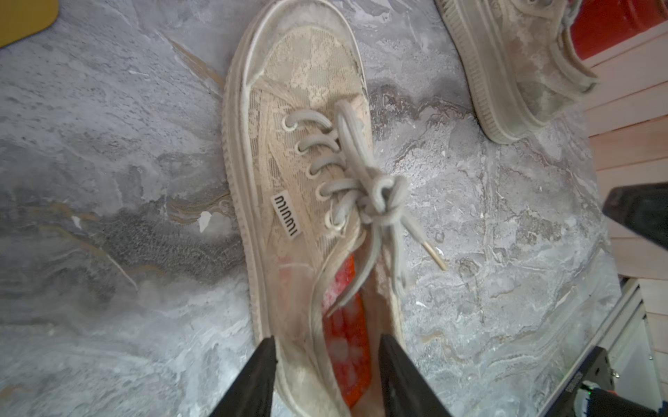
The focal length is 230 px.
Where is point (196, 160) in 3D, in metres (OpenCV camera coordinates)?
(-0.086, -0.033, 0.153)

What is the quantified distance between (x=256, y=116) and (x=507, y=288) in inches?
12.83

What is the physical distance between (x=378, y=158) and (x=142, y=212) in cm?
18.0

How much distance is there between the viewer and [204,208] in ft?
0.501

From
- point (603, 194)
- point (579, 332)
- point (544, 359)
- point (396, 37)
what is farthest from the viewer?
point (603, 194)

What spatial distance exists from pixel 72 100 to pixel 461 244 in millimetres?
324

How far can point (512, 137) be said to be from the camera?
0.273 metres

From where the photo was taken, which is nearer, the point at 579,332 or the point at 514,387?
the point at 514,387

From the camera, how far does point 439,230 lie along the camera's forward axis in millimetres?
240

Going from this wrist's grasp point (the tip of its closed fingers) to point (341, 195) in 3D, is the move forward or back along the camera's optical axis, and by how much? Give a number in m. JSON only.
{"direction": "forward", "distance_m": 0.021}

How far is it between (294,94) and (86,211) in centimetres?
13.7

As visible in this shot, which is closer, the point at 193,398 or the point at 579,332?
the point at 193,398

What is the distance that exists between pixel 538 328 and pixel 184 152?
1.427 ft

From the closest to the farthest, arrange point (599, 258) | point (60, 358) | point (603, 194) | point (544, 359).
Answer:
point (60, 358) → point (544, 359) → point (599, 258) → point (603, 194)

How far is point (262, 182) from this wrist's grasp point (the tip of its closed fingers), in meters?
0.086

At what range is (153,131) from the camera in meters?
0.144

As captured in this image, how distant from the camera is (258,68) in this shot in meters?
0.144

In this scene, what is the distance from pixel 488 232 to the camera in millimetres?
273

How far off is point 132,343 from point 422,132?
27.7cm

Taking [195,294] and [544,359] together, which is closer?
[195,294]

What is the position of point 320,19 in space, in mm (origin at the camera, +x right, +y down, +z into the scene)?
(-5, -126, 162)

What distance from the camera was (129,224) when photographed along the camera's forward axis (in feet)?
0.447

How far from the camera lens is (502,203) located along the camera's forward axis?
290 millimetres

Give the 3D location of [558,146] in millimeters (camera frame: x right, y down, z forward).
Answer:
(356, -97, 360)

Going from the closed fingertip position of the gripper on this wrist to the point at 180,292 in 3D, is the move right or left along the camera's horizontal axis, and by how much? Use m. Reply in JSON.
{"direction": "left", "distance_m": 0.091}

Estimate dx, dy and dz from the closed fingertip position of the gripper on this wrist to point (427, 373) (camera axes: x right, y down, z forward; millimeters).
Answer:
(94, 91, 125)

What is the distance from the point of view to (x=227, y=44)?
165 mm
